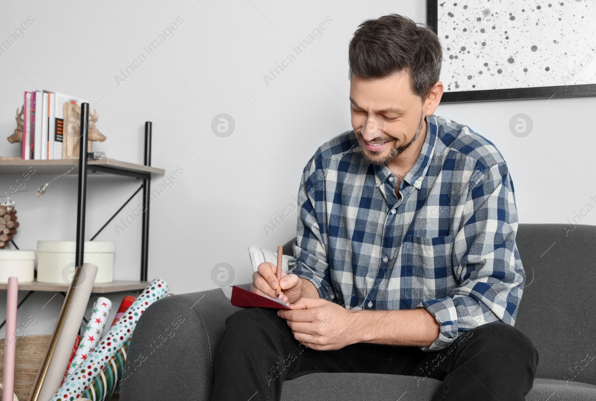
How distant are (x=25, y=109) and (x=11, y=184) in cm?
50

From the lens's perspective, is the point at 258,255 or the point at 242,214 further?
the point at 242,214

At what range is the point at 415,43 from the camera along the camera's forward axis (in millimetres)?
1181

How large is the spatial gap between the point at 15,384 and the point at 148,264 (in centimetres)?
60

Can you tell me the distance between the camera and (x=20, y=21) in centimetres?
220

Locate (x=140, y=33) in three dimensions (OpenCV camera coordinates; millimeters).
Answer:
(-636, -676, 2064)

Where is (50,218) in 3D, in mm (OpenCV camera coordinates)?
(-1035, 73, 2131)

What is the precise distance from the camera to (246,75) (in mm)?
1938

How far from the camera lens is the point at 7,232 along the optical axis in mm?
2039

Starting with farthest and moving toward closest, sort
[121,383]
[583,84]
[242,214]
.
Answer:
[242,214]
[583,84]
[121,383]

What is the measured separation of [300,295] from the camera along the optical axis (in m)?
1.22

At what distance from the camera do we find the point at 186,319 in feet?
3.45

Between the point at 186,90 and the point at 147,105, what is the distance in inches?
6.9

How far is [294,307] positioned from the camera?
1070mm

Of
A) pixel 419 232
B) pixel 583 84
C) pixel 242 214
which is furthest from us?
pixel 242 214

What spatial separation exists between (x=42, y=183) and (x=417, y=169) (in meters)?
1.64

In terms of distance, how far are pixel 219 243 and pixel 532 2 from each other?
1.36 meters

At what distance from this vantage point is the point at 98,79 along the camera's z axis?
6.89 ft

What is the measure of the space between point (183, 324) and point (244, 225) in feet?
2.95

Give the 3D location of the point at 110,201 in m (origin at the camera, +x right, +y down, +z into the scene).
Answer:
(-0.76, 0.01, 2.07)

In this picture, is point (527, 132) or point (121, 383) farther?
point (527, 132)

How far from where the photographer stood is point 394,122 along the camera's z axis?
118cm

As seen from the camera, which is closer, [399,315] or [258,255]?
[399,315]
